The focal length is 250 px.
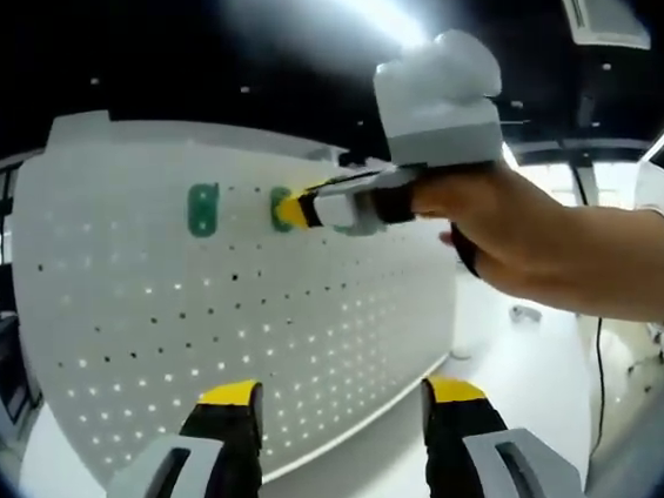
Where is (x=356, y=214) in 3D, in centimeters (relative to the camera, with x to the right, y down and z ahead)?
(1.5, -2.1, 15.2)

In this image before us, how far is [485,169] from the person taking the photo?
109 mm

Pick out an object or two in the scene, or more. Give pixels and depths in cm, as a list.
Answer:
- white table (523, 377): 34.1 cm
- white perforated pegboard plate (194, 318): 17.9 cm
- green plastic hook (202, 207): 18.8 cm

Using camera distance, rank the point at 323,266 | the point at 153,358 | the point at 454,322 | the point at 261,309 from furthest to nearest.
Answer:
the point at 454,322 > the point at 323,266 > the point at 261,309 > the point at 153,358

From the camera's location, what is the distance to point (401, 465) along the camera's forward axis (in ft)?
0.713

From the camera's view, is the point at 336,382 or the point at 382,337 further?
the point at 382,337

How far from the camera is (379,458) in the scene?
238 millimetres

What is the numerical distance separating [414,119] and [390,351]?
1.113ft

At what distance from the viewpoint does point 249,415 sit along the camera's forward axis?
69mm

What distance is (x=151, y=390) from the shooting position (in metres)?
0.143

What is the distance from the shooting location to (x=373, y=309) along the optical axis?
32.8 centimetres

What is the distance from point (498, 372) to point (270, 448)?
0.458 m

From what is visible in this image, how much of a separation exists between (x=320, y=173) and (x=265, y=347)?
7.60 inches

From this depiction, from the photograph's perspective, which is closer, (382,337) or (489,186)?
(489,186)

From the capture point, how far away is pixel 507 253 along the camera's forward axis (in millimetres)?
107

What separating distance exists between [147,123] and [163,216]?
2870 mm

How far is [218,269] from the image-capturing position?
0.196 meters

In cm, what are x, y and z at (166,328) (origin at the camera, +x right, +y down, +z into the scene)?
(-13.5, 6.1, 16.2)
